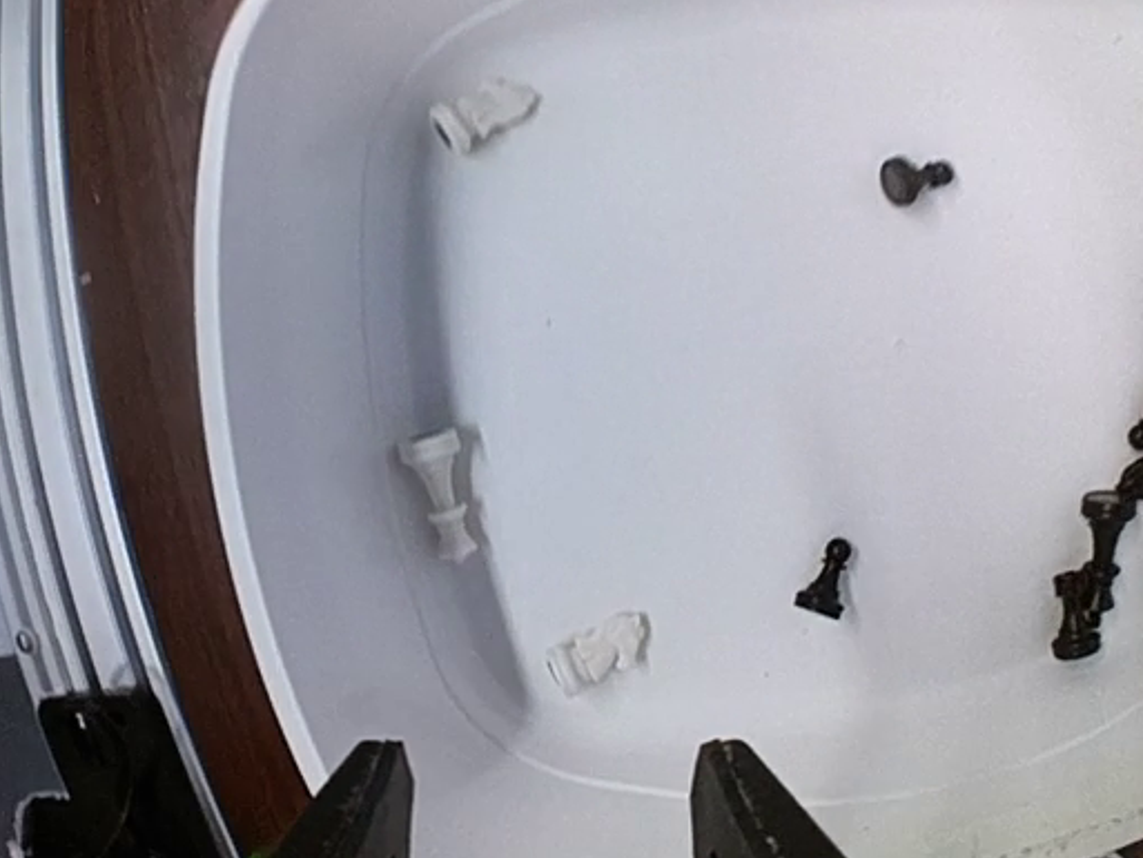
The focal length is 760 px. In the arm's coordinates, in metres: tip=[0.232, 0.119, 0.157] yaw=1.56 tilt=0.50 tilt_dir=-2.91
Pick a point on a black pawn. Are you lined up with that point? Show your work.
Black pawn: pixel (823, 596)
Going straight down, the gripper lands at: (608, 585)
Gap right in the image ≈ 0.066 m
Gap up in the image ≈ -0.003 m
Image right, in the arm's axes = (cos(yaw), sin(yaw)) = (cos(1.56), sin(1.56)) = (0.011, 1.000)
Image up, in the arm's axes = (-sin(yaw), cos(yaw)) = (-1.000, 0.011)
Move = gap right × image right + gap up × image up = 0.066 × (0.011, 1.000) + (-0.003) × (-1.000, 0.011) = (0.004, 0.066) m
Goal = tip + move = (0.232, 0.119) + (0.004, 0.066) = (0.236, 0.185) m
Distance to move = √(0.004² + 0.066²) = 0.066 m
Lined up (within 0.02 m)? 0.066 ≥ 0.02, so no
